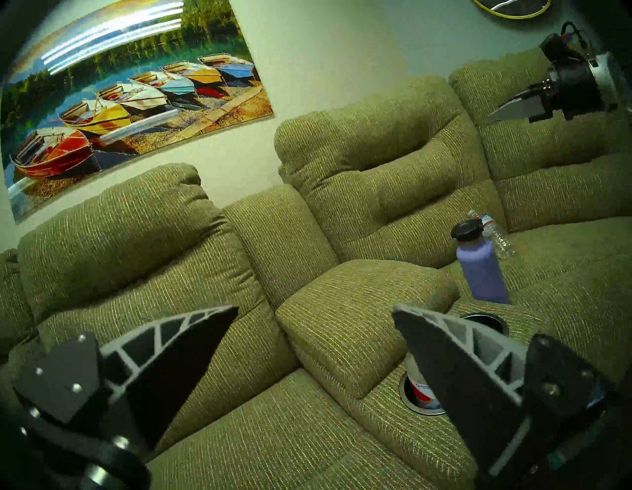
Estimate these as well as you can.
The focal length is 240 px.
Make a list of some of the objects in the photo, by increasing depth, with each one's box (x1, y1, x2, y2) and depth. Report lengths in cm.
- white bottle: [405, 352, 441, 410], 31.5 cm
- purple water bottle: [451, 219, 510, 304], 42.5 cm
- green striped sofa: [0, 50, 632, 490], 52.8 cm
- clear plastic bottle: [467, 210, 515, 259], 65.4 cm
- boat picture: [97, 82, 167, 113], 80.7 cm
- boat picture: [130, 71, 196, 96], 86.6 cm
- boat picture: [161, 61, 224, 84], 91.7 cm

